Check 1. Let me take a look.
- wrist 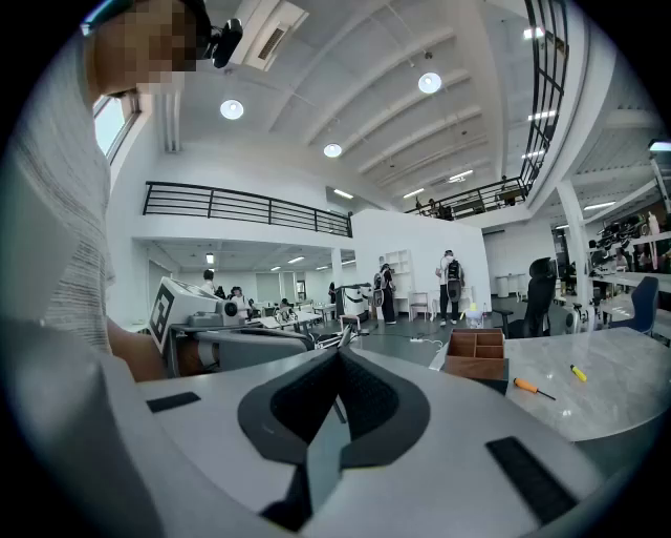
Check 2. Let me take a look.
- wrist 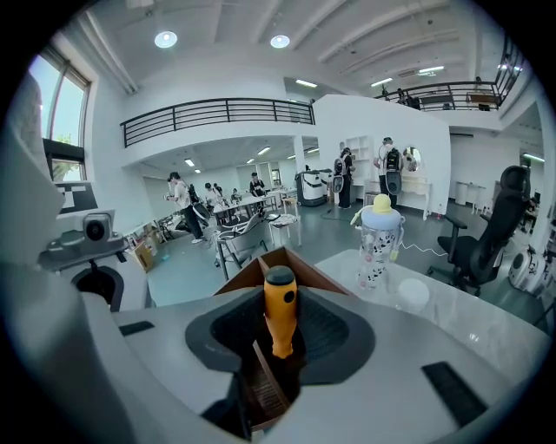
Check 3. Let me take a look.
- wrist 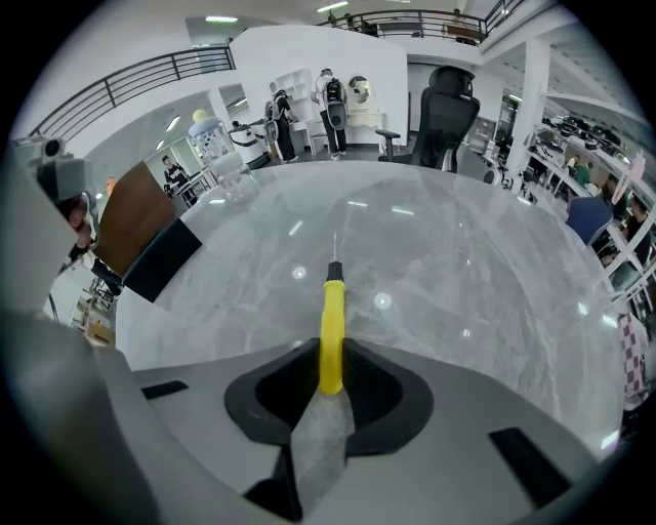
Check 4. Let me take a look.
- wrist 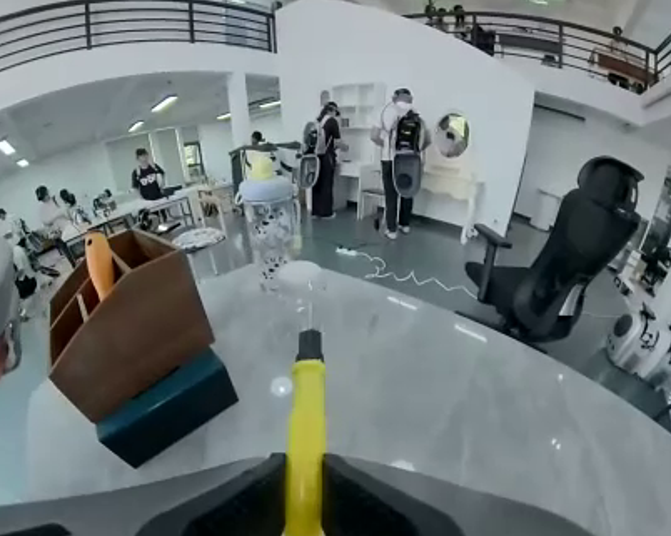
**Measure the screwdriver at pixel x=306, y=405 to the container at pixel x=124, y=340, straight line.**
About 19 centimetres.

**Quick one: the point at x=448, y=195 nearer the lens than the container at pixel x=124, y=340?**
Nope.

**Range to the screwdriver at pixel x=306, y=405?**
About 11 centimetres.

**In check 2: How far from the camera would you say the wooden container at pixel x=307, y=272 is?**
About 18 centimetres.

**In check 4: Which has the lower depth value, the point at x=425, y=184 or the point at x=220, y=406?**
The point at x=220, y=406.

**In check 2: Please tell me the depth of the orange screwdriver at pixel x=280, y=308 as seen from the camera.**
About 10 centimetres.

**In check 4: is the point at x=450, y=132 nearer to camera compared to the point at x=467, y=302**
Nope.

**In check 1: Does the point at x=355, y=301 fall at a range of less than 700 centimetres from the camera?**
Yep.

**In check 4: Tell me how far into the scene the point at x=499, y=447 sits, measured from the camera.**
About 22 centimetres.

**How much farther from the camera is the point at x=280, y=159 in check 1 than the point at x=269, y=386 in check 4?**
382 centimetres.

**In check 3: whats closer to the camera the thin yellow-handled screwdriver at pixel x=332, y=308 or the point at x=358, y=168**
The thin yellow-handled screwdriver at pixel x=332, y=308.

